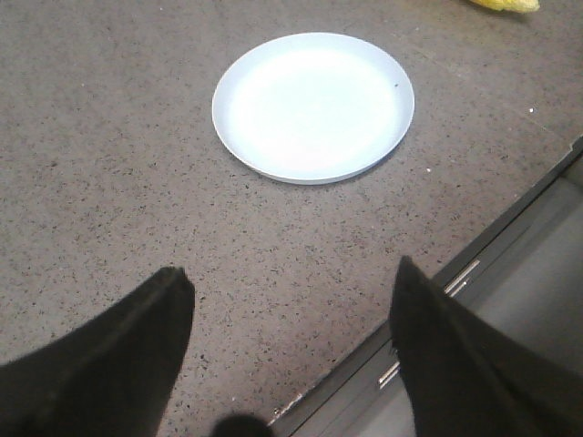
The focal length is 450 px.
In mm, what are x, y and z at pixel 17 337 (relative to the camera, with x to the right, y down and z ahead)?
(-198, 101, 325)

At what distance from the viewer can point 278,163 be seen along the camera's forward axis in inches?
15.26

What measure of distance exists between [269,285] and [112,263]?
12.7cm

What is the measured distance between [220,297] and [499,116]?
0.292 meters

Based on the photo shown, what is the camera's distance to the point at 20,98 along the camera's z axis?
0.468 m

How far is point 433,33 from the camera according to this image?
47.8 centimetres

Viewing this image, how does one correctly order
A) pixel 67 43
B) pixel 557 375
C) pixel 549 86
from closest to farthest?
pixel 557 375
pixel 549 86
pixel 67 43

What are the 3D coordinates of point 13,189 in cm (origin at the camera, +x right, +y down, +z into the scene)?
(-24.9, -0.8, 40.1)

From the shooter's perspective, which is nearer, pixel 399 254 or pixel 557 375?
pixel 557 375

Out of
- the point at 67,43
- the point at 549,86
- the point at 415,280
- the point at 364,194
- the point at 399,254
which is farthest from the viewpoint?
the point at 67,43

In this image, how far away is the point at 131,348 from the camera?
0.086 metres

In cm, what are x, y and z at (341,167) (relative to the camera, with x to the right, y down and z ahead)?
(4.2, -2.6, 38.0)

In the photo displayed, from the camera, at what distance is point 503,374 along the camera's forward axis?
0.072 meters

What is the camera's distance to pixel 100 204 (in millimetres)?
386

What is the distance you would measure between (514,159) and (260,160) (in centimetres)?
21.6

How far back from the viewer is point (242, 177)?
0.390 metres

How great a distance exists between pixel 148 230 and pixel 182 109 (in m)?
0.137

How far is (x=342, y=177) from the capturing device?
371 mm

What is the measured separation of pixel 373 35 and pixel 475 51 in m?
0.106

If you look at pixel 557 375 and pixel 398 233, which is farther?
pixel 398 233

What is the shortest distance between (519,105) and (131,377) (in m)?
0.423

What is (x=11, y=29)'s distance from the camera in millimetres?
537

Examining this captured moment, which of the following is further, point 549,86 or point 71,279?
point 549,86
